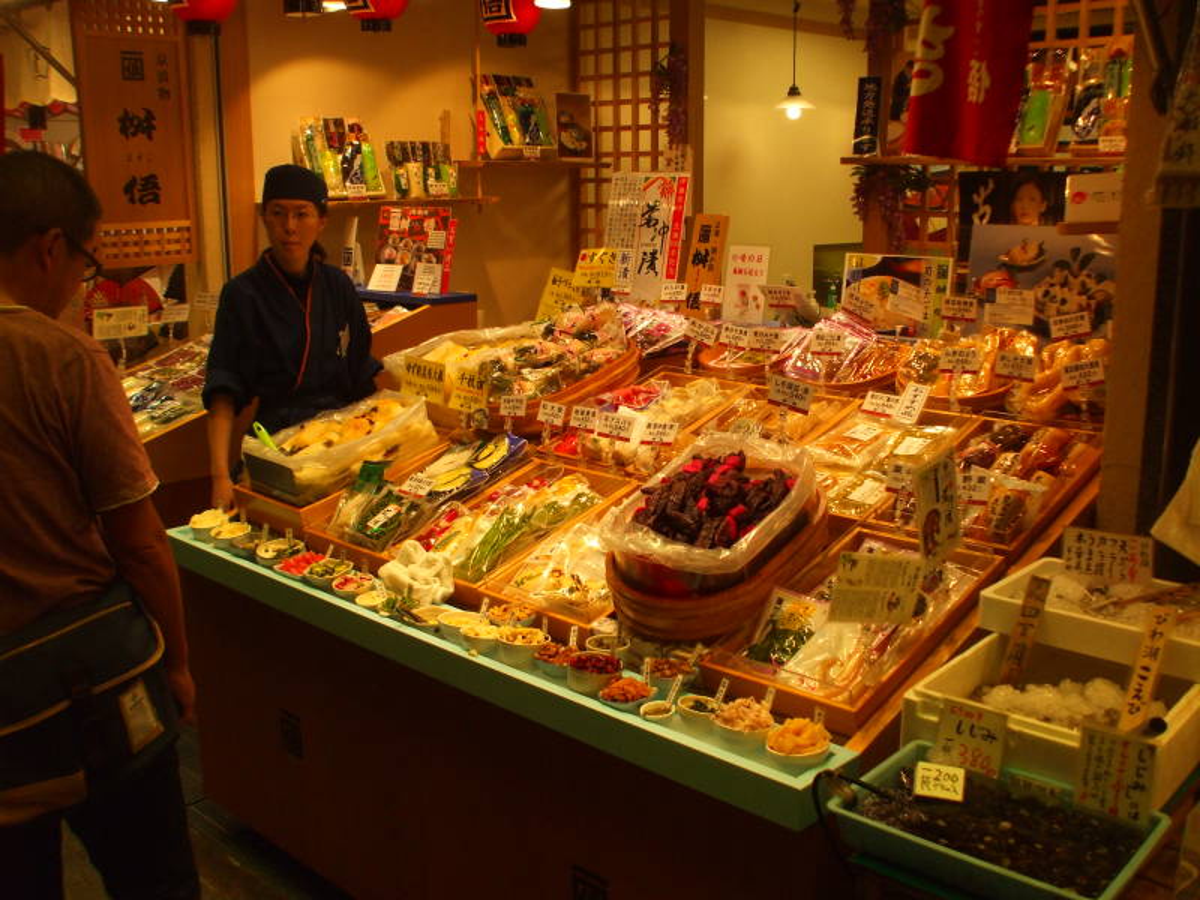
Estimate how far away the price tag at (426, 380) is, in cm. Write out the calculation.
Endpoints: (428, 360), (428, 402)
Physical span ≈ 14.1 cm
Span in pixels = 402 - 360 = 42 px
Focal length ≈ 1110 px
Depth = focal length * physical span / span in pixels = 1110 * 14.1 / 42 = 372.6 cm
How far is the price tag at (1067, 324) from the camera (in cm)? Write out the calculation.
Endpoints: (1049, 329), (1091, 323)
Physical span ≈ 12.6 cm
Span in pixels = sqrt((1091 - 1049)^2 + (329 - 323)^2) = 42 px
Depth = focal length * physical span / span in pixels = 1110 * 12.6 / 42 = 333.0 cm
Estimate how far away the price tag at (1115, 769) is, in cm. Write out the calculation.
Endpoints: (1116, 731), (1116, 819)
Physical span ≈ 13.3 cm
Span in pixels = 819 - 731 = 88 px
Depth = focal length * physical span / span in pixels = 1110 * 13.3 / 88 = 167.8 cm
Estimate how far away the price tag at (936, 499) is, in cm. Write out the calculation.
Endpoints: (935, 454), (940, 561)
Physical span ≈ 20.5 cm
Span in pixels = sqrt((940 - 935)^2 + (561 - 454)^2) = 107 px
Depth = focal length * physical span / span in pixels = 1110 * 20.5 / 107 = 212.7 cm
